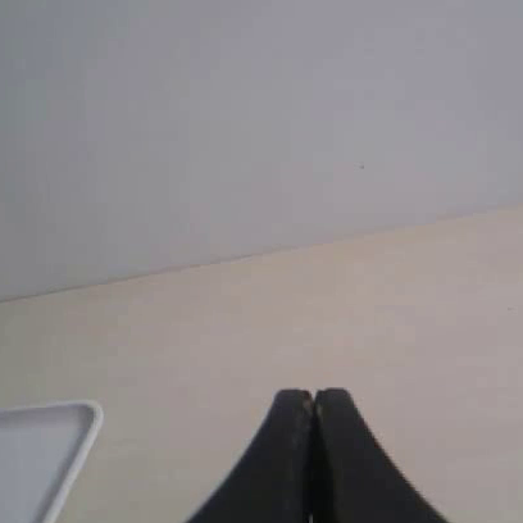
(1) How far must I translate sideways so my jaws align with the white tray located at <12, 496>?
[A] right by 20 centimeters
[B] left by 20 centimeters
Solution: B
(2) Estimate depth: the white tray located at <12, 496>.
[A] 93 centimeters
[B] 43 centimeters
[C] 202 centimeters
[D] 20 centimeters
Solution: B
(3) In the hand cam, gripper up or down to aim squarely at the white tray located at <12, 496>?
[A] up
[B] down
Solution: B
